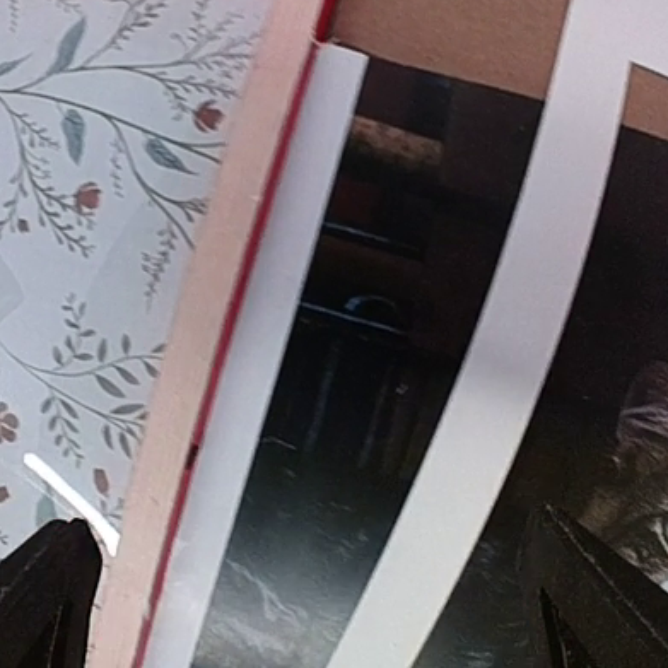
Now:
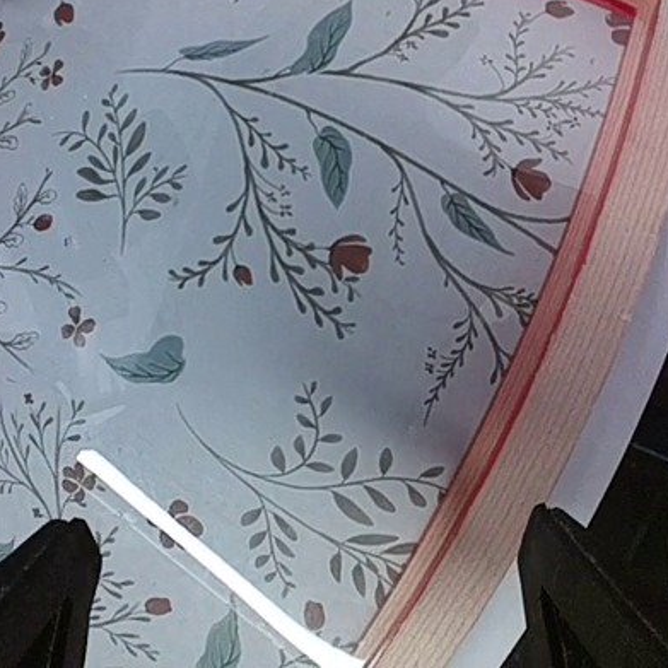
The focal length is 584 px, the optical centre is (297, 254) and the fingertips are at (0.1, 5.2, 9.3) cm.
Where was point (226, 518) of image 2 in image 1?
[32, 410]
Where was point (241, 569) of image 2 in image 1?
[47, 450]
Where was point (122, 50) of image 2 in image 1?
out of view
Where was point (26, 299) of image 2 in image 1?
out of view
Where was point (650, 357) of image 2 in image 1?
[302, 231]
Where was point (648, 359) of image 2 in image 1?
[300, 233]
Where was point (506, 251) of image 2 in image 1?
[192, 173]
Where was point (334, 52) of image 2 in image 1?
[74, 54]
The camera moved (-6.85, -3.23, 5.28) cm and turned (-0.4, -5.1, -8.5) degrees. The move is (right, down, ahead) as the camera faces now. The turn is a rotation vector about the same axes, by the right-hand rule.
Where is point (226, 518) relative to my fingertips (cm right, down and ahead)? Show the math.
Same point in image 1: (32, 410)
Lens distortion: large, but it mostly cancels out here
Without the rotation = (32, 410) rotated by (0.4, 5.1, 8.5) degrees = (74, 364)
Shift in y = 364 - 518 = -154 px
Pixels from centre = 364 - 254 = 110 px
Depth = (focal length * move down - pixels from centre * move ahead) / shift = (584 * (-3.23) - 110 * 5.28) / (-154) = (-1886.32 - 580.8) / (-154) = -2467.12 / (-154) = 16.0 cm
Right of the camera ~ -2.1 cm
Down from the camera ~ 7.8 cm
From the fingertips = (right, down, depth) - fingertips = (-2.1, 7.8, 16.0) - (0.1, 5.2, 9.3) = (-2.2, 2.6, 6.7) cm
Between the fingers? no
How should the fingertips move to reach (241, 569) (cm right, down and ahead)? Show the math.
Same point in image 1: (47, 450)
Lens distortion: too large to triangulate
Depth by eye ~ 14.9 cm
Right of the camera ~ -1.6 cm
Down from the camera ~ 9.0 cm
From the fingertips = (right, down, depth) - fingertips = (-1.6, 9.0, 14.9) - (0.1, 5.2, 9.3) = (-1.7, 3.8, 5.6) cm
Between the fingers? no
